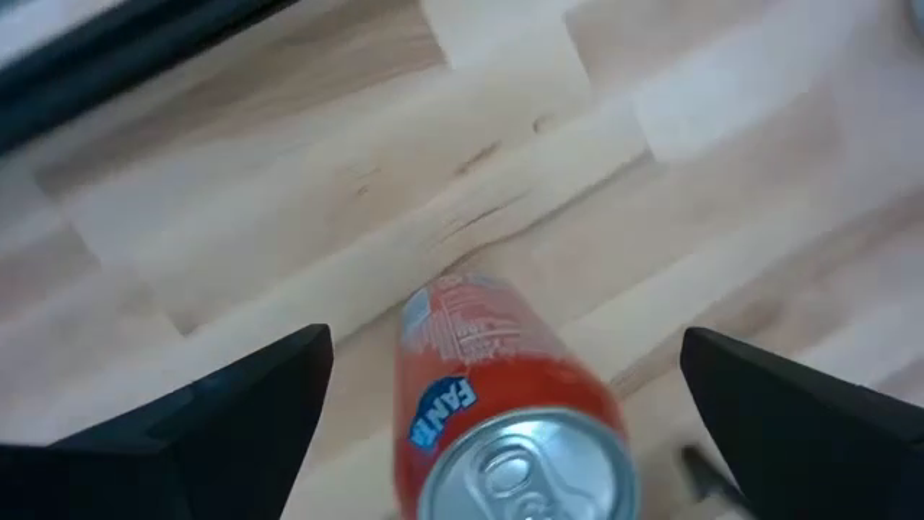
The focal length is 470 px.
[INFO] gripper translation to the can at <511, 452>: right 0 cm / down 2 cm / back 1 cm
